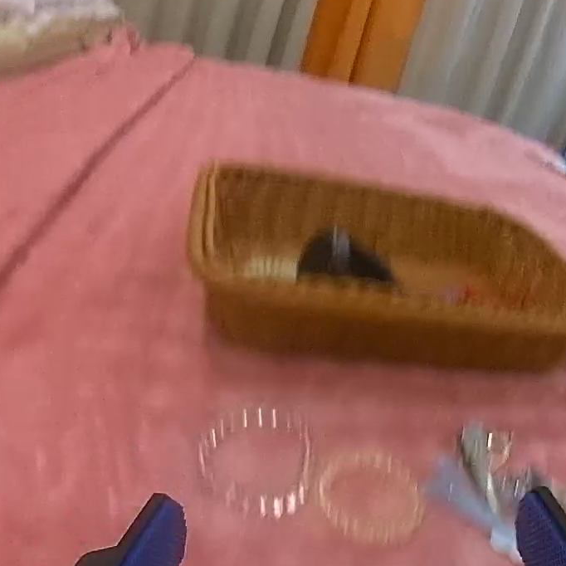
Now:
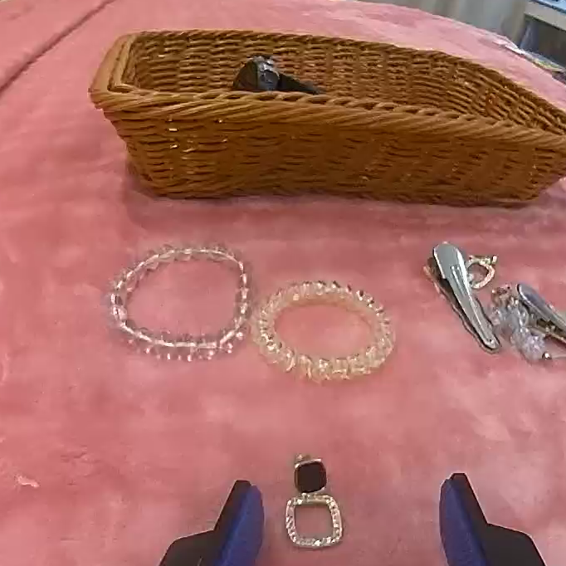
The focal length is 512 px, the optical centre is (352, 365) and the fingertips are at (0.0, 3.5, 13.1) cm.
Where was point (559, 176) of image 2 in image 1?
out of view
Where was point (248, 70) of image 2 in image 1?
[322, 244]
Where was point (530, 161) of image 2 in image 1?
[554, 346]
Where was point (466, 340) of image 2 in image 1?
[479, 513]
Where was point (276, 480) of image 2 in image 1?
out of view
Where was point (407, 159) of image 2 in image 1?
[449, 341]
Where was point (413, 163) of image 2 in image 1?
[454, 344]
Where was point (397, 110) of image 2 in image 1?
[446, 311]
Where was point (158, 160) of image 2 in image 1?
[240, 322]
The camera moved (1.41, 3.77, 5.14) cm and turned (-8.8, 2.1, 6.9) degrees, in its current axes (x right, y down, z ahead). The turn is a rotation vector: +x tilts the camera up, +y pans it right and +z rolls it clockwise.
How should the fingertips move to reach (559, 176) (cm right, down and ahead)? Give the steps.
Same point in image 1: out of view, so can't triangulate
Depth ≈ 28.1 cm
Right of the camera ≈ 12.8 cm
Down from the camera ≈ -11.7 cm
From the fingertips = (right, down, depth) − fingertips = (12.8, -11.7, 28.1) − (0.0, 3.5, 13.1) = (12.8, -15.2, 15.0) cm
Between the fingers? no
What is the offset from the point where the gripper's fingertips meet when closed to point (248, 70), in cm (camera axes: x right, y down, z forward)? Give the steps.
Same point in image 1: (322, 244)
Lens distortion: too large to triangulate
Depth ≈ 22.8 cm
Right of the camera ≈ -5.3 cm
Down from the camera ≈ -15.2 cm
From the fingertips = (right, down, depth) − fingertips = (-5.3, -15.2, 22.8) − (0.0, 3.5, 13.1) = (-5.3, -18.7, 9.7) cm
Between the fingers? no
